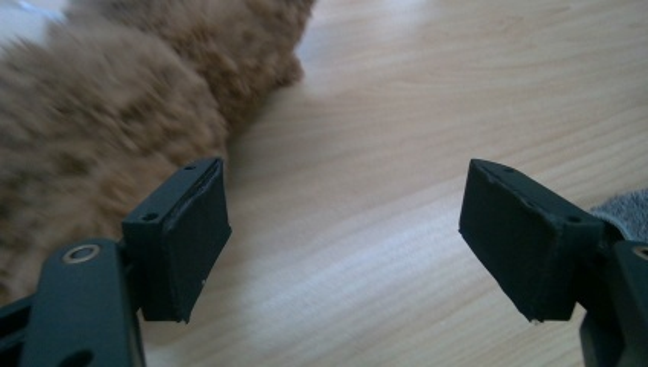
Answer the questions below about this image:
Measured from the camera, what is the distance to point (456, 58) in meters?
0.32

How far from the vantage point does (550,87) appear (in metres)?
0.30

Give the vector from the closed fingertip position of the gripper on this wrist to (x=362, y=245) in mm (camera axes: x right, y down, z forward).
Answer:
(19, 42, 96)

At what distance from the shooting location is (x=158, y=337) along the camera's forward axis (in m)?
0.17

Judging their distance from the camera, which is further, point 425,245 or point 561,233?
point 425,245

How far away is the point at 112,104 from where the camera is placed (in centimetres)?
14.5

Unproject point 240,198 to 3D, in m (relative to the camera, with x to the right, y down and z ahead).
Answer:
(-0.055, 0.009, 0.217)

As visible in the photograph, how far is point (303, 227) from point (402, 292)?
0.07m

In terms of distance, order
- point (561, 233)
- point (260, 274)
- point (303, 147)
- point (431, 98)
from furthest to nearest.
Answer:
1. point (431, 98)
2. point (303, 147)
3. point (260, 274)
4. point (561, 233)

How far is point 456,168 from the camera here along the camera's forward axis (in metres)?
0.24

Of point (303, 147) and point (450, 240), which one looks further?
point (303, 147)

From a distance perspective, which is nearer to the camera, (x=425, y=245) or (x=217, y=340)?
(x=217, y=340)

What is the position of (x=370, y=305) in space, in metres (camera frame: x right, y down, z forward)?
(0.026, 0.067, 0.184)

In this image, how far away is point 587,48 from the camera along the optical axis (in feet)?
1.11

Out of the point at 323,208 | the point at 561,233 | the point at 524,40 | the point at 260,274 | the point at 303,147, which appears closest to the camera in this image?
the point at 561,233

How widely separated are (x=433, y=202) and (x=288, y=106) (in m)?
0.13

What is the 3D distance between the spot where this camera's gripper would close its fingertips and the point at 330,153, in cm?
13.5

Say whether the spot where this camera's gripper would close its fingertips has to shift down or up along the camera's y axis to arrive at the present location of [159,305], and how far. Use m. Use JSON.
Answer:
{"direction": "down", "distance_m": 0.031}

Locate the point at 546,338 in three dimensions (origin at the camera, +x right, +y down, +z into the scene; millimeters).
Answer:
(120, 84, 178)

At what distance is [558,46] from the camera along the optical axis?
1.109ft

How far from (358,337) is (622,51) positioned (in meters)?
0.40

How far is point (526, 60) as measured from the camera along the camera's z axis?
321 millimetres

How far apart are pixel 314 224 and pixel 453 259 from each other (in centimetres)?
8.8

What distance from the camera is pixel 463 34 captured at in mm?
340

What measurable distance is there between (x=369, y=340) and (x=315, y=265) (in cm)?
4.9

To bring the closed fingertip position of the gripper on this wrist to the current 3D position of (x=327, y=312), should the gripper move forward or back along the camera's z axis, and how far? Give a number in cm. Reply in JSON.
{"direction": "forward", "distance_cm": 7.2}

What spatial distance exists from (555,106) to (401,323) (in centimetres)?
23.9
